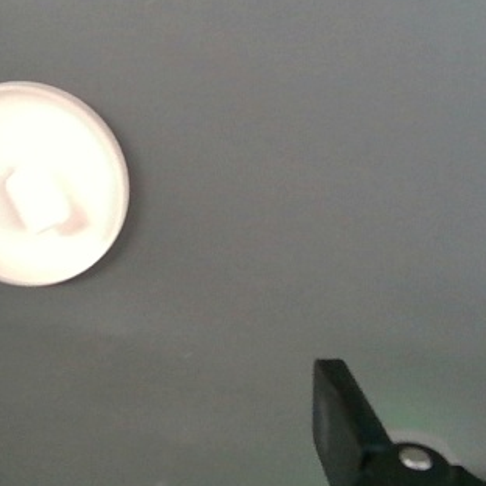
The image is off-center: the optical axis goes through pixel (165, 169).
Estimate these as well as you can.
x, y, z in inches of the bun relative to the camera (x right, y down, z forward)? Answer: -4.7, 1.2, 22.4
